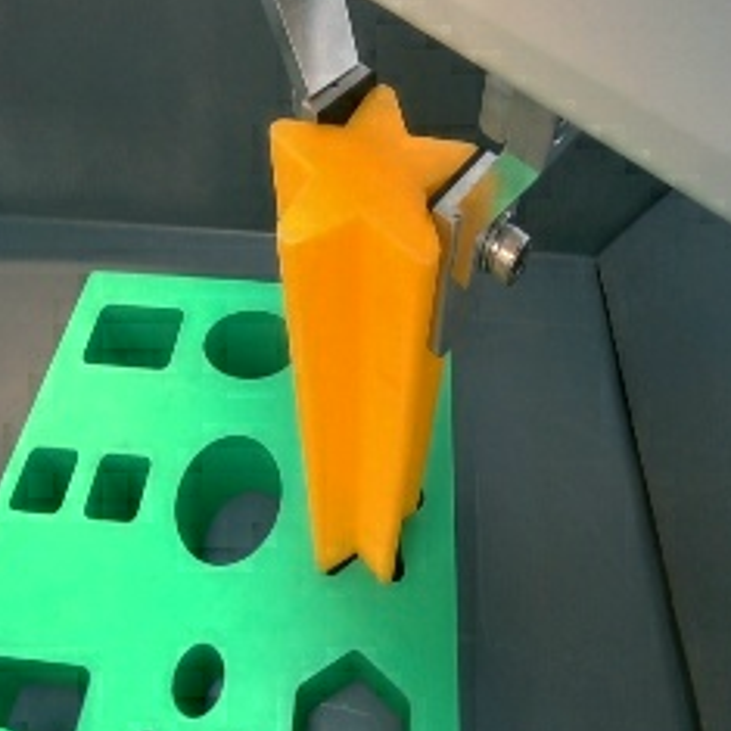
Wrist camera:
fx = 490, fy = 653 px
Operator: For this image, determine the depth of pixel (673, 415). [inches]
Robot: The camera is 11.6 in from pixel (673, 415).
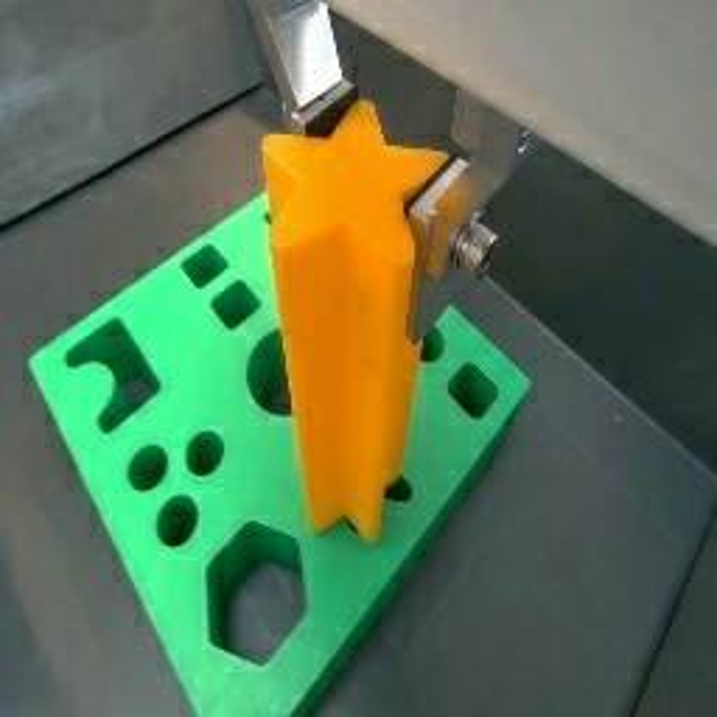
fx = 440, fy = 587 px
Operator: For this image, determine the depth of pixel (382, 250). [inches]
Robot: The camera is 4.2 in from pixel (382, 250).
